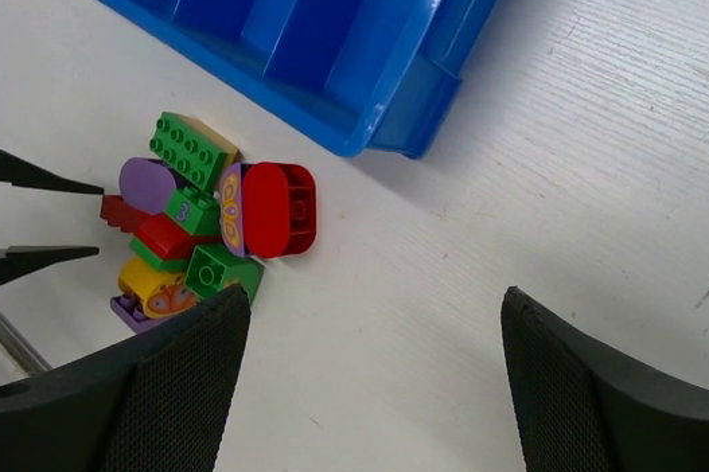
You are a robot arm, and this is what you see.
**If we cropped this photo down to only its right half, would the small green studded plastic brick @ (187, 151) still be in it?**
no

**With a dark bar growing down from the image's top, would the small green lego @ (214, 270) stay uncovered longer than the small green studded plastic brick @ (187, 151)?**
yes

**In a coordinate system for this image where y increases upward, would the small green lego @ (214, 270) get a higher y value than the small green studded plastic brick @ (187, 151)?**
no

